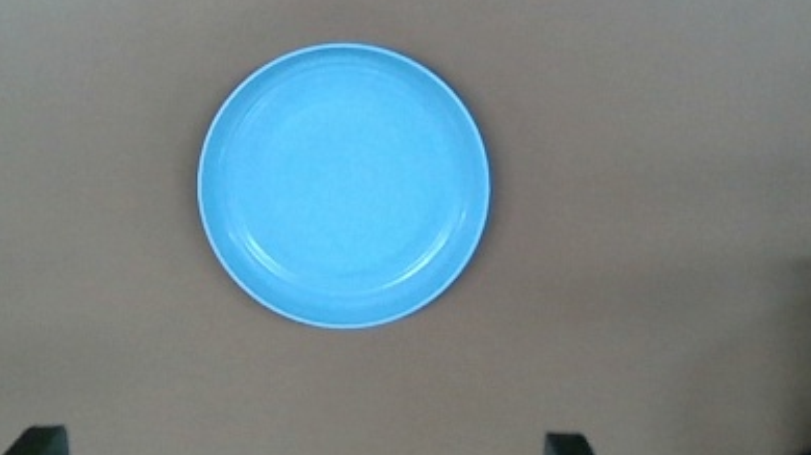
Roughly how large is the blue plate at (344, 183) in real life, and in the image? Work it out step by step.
True size ≈ 20.0 cm
Opposite edges: (196, 186), (491, 186)
Size in pixels = 491 - 196 = 295 px
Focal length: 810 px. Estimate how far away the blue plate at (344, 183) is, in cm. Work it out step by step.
Distance from the camera = focal length · true size / size in pixels = 810 · 20.0 / 295 = 54.9 cm
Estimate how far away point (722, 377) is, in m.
0.591
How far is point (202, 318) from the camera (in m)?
0.586
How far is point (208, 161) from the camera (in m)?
0.544
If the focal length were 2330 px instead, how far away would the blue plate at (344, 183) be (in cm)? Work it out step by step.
Distance from the camera = focal length · true size / size in pixels = 2330 · 20.0 / 295 = 158.0 cm
